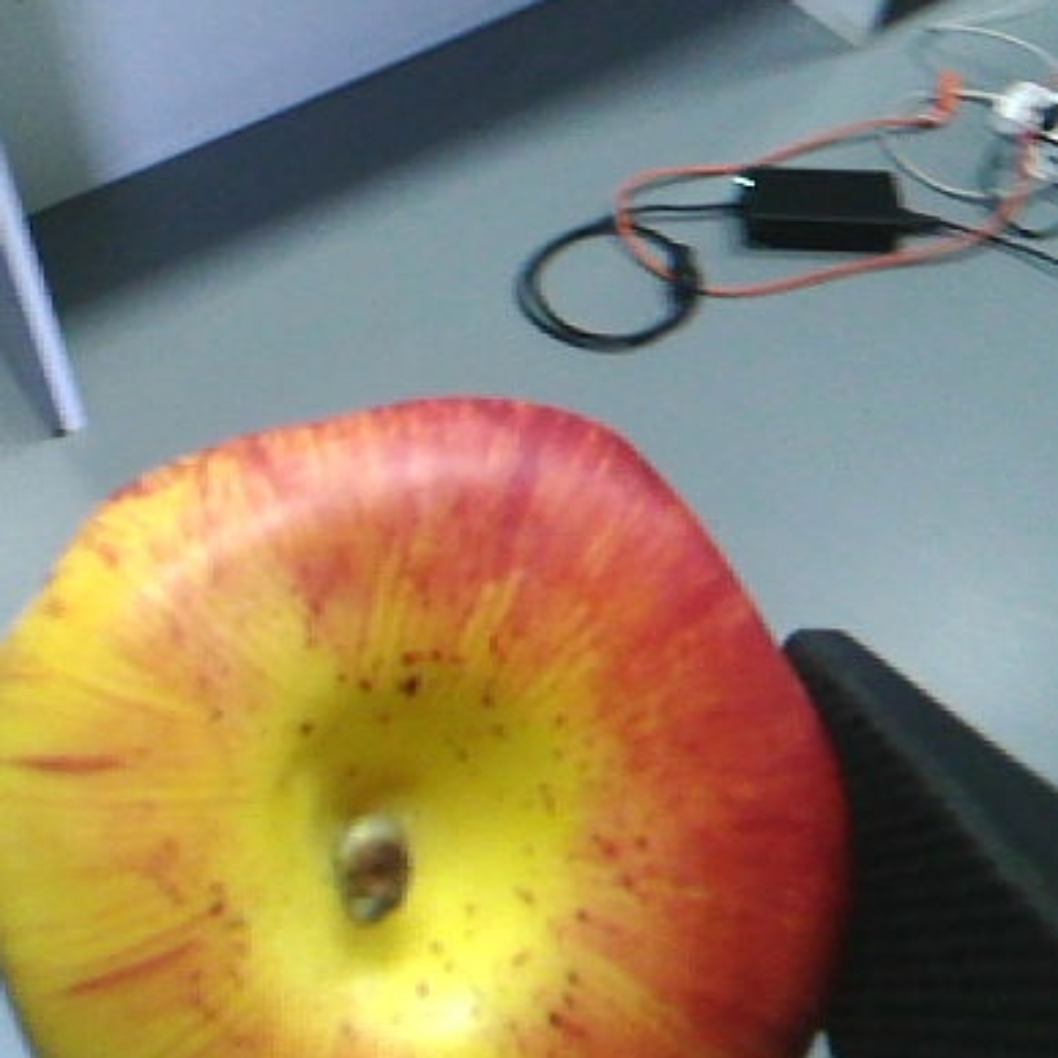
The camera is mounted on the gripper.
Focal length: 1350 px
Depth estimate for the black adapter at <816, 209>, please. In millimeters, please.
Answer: 1522 mm
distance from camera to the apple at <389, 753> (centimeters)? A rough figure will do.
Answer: 10 cm
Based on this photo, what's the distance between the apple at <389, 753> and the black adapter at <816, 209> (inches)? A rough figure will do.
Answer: 60 in
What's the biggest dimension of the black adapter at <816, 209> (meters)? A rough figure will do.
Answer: 0.20 m
